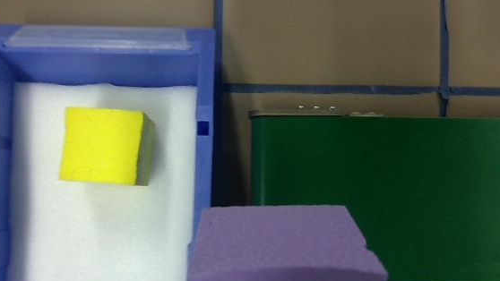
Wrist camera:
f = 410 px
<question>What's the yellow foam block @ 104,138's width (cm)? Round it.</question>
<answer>7 cm.</answer>
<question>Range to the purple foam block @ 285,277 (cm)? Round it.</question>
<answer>12 cm.</answer>
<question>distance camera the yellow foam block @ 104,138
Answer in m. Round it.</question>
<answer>0.33 m.</answer>
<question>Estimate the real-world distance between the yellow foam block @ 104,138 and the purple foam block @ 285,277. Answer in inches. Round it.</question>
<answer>10 in.</answer>
